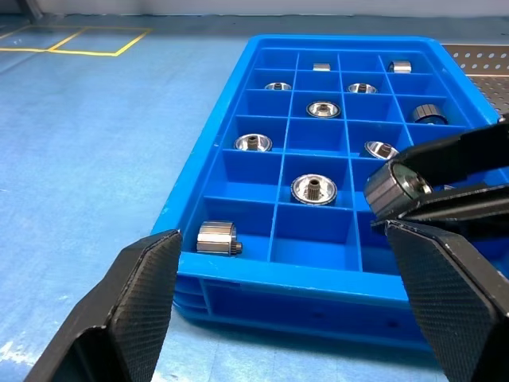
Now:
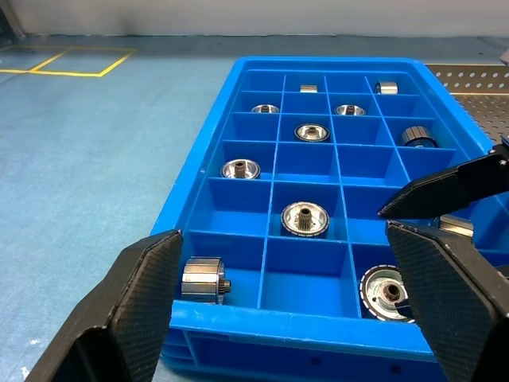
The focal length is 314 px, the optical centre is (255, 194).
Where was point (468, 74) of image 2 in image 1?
[487, 55]
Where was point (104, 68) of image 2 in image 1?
[120, 48]
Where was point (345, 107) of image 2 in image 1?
[357, 85]
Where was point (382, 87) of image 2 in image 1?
[396, 66]
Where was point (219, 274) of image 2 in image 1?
[232, 237]
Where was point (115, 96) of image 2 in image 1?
[131, 75]
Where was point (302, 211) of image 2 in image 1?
[311, 182]
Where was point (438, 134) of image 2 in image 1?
[449, 112]
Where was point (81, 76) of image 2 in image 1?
[98, 55]
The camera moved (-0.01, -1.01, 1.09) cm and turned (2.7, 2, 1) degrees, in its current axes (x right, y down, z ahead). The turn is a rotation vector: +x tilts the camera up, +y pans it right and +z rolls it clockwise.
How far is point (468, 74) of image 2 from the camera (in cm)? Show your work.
Match in image 1: (487, 55)
Lens distortion: small
Corrected for the turn = (487, 55) rotated by (-2.7, -2, -1) degrees = (464, 72)
Parallax in x = 464 - 468 = -4 px, too small to triangulate
Depth ~ 43.4 cm
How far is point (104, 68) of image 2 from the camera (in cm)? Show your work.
Match in image 1: (120, 48)
Lens distortion: small
Corrected for the turn = (120, 48) rotated by (-2.7, -2, -1) degrees = (107, 66)
Parallax in x = 107 - 104 = 3 px, too small to triangulate
Depth ~ 57.0 cm
